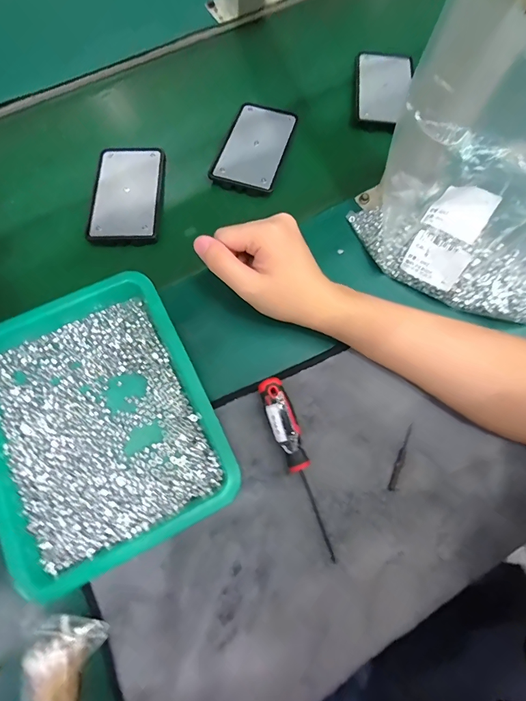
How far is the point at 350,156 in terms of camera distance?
1.388ft

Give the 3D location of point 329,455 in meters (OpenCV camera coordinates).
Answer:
(0.058, 0.091, 0.330)

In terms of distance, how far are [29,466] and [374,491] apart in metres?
0.282

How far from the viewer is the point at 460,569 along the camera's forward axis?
30.0 centimetres

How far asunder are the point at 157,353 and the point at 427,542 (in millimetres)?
275

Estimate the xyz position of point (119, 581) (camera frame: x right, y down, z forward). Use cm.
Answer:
(-10.7, 17.2, 28.6)

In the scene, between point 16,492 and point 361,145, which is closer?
point 16,492

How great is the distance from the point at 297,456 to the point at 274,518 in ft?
0.177

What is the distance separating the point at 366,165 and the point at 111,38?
0.519 metres

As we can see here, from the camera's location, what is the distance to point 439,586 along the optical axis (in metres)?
0.295

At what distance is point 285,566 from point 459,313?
278mm

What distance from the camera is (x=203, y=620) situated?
11.33 inches

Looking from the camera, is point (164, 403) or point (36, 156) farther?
point (36, 156)

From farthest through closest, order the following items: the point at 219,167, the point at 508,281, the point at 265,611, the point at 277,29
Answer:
1. the point at 277,29
2. the point at 219,167
3. the point at 508,281
4. the point at 265,611

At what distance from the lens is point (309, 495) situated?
313 millimetres

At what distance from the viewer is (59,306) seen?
1.139 ft

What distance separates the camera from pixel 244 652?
283 millimetres

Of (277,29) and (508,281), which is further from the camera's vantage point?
(277,29)

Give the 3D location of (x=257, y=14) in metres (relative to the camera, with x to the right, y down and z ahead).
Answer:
(-0.007, -0.432, 0.491)

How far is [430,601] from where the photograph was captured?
29.2cm

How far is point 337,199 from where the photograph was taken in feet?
1.338

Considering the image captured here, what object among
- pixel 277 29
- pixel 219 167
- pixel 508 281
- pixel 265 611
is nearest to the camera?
pixel 265 611

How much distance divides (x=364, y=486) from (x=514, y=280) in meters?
0.235
